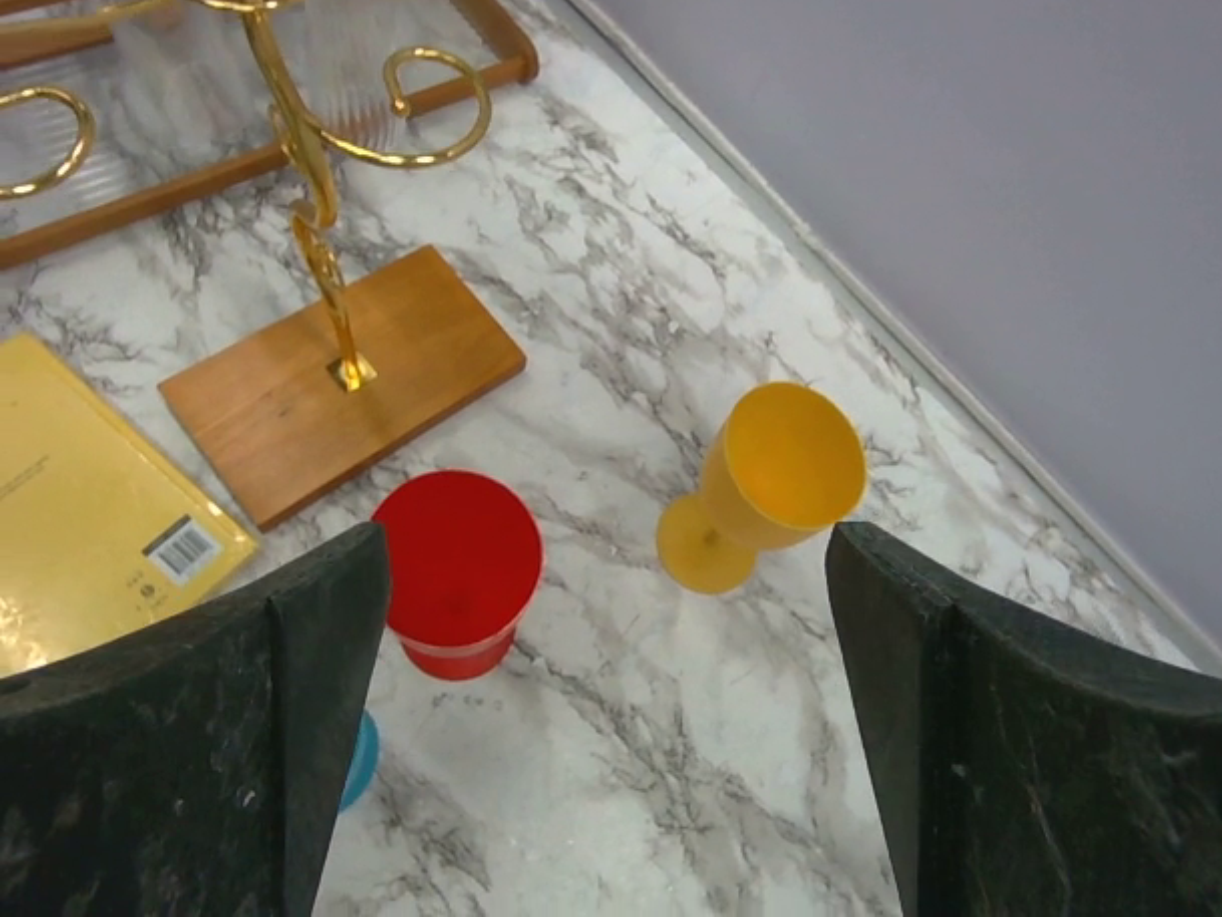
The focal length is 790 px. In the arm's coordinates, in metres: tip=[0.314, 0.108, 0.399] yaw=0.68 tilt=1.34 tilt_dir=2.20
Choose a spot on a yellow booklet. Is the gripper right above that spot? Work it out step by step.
Yellow booklet: pixel (113, 540)
Where the gripper would land: (485, 736)
Error right in the image: about -0.229 m
Error up in the image: about 0.104 m
Image right, in the arm's axes = (cos(yaw), sin(yaw)) = (cos(0.68), sin(0.68)) = (0.778, 0.629)
Image up, in the arm's axes = (-sin(yaw), cos(yaw)) = (-0.629, 0.778)
Move = error right * image right + error up * image up = -0.229 * (0.778, 0.629) + 0.104 * (-0.629, 0.778) = (-0.244, -0.063) m
Target = tip + move = (0.314, 0.108) + (-0.244, -0.063) = (0.070, 0.045) m
Distance to move = sqrt((-0.244)^2 + (-0.063)^2) = 0.252 m
Lined up (within 0.02 m)? 0.252 >= 0.02, so no
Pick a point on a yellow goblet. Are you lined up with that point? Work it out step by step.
Yellow goblet: pixel (783, 476)
Where the gripper would land: (485, 736)
Error right in the image: about 0.158 m
Error up in the image: about 0.138 m
Image right, in the arm's axes = (cos(yaw), sin(yaw)) = (cos(0.68), sin(0.68)) = (0.778, 0.629)
Image up, in the arm's axes = (-sin(yaw), cos(yaw)) = (-0.629, 0.778)
Move = error right * image right + error up * image up = 0.158 * (0.778, 0.629) + 0.138 * (-0.629, 0.778) = (0.036, 0.207) m
Target = tip + move = (0.314, 0.108) + (0.036, 0.207) = (0.350, 0.315) m
Distance to move = sqrt(0.036^2 + 0.207^2) = 0.210 m
Lined up (within 0.02 m)? 0.210 >= 0.02, so no
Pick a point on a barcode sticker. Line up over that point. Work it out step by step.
Barcode sticker: pixel (185, 546)
Where the gripper would land: (485, 736)
Error right in the image: about -0.189 m
Error up in the image: about 0.104 m
Image right, in the arm's axes = (cos(yaw), sin(yaw)) = (cos(0.68), sin(0.68)) = (0.778, 0.629)
Image up, in the arm's axes = (-sin(yaw), cos(yaw)) = (-0.629, 0.778)
Move = error right * image right + error up * image up = -0.189 * (0.778, 0.629) + 0.104 * (-0.629, 0.778) = (-0.212, -0.038) m
Target = tip + move = (0.314, 0.108) + (-0.212, -0.038) = (0.102, 0.070) m
Distance to move = sqrt((-0.212)^2 + (-0.038)^2) = 0.215 m
Already lined up (within 0.02 m)? 0.215 >= 0.02, so no
